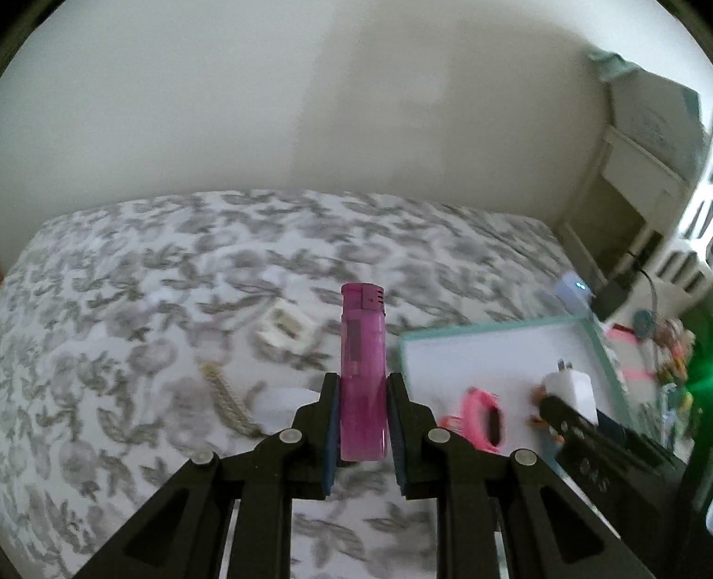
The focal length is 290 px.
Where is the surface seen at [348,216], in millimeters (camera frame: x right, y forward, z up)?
(-12, 426, 110)

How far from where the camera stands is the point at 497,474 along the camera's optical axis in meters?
0.060

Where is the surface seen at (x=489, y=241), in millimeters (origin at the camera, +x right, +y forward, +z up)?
(216, 430, 82)

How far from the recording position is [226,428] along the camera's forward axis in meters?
0.215

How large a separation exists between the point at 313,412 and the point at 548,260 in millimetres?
497

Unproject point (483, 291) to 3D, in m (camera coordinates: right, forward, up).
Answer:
(0.167, 0.352, -0.001)

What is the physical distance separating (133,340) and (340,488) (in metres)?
0.273

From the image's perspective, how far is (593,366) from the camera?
0.931 feet

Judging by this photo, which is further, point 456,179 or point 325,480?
point 456,179

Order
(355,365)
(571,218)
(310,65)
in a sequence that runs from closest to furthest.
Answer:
(355,365), (310,65), (571,218)

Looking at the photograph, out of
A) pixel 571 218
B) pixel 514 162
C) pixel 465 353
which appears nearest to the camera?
pixel 465 353

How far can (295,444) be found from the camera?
0.233ft

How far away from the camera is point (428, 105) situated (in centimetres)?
40.1

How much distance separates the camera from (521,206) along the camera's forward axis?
53.6 cm

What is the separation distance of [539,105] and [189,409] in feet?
2.266

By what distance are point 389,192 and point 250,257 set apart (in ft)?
0.984

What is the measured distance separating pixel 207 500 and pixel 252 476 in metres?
0.014

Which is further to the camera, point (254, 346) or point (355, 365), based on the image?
point (254, 346)

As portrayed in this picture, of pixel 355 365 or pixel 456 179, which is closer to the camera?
pixel 355 365

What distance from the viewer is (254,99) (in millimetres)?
379

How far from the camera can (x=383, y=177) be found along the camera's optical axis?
501 millimetres

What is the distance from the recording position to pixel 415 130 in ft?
1.430

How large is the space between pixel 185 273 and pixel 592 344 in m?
0.556
